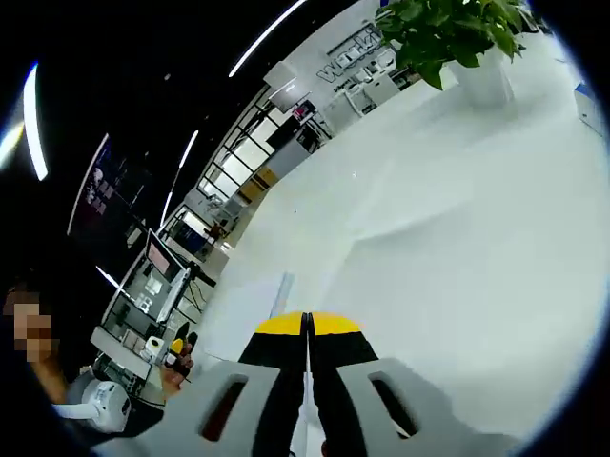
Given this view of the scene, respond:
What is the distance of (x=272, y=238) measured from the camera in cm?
66.7

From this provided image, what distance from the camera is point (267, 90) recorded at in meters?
4.739

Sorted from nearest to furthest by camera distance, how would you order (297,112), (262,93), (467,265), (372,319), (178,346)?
1. (467,265)
2. (372,319)
3. (178,346)
4. (297,112)
5. (262,93)

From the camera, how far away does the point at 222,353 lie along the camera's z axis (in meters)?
0.360

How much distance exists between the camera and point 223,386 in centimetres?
4.7

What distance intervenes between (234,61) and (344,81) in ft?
8.779

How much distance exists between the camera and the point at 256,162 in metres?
5.856

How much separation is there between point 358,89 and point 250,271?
2.695m

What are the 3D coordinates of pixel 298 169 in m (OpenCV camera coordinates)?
(-0.041, -0.322, 1.133)

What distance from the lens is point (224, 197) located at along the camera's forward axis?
581.0 centimetres

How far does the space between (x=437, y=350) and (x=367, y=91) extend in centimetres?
268.7

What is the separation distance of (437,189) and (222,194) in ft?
20.509

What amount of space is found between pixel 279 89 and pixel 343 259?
122.08 inches

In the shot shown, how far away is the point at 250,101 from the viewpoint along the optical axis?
4877 millimetres

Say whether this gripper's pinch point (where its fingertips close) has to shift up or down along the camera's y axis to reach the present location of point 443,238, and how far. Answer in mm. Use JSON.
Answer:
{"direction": "up", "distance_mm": 39}

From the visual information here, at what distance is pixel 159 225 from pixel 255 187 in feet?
10.979

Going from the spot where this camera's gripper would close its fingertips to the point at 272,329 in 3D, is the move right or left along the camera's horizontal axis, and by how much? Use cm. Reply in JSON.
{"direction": "left", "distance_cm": 2.8}

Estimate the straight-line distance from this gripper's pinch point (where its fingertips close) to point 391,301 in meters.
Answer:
0.126

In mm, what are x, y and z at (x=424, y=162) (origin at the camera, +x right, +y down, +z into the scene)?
(227, -121, 323)

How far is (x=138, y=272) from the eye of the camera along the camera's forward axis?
203.53 inches

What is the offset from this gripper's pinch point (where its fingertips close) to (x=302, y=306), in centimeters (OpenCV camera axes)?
(-1.7, 8.3, 19.7)

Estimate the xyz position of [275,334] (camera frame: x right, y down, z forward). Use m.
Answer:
(-0.014, 0.052, 0.084)

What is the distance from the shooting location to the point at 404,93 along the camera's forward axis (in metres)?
0.703

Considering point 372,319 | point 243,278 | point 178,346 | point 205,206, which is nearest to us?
point 372,319

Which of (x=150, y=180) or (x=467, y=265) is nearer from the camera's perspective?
(x=467, y=265)

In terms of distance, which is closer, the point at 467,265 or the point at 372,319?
the point at 467,265

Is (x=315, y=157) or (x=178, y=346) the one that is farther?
(x=315, y=157)
